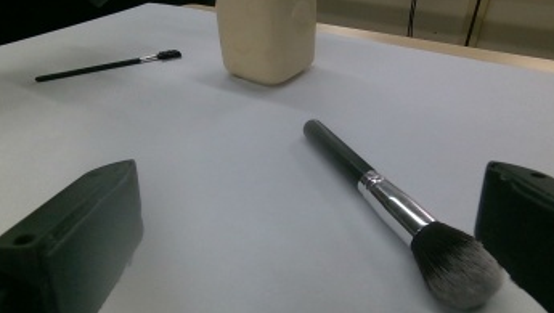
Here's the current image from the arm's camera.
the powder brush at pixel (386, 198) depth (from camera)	0.200 m
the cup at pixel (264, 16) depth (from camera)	0.306 m
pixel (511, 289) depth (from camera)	0.169 m
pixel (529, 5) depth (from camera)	1.207 m
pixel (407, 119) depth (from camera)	0.296 m
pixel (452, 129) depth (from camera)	0.281 m
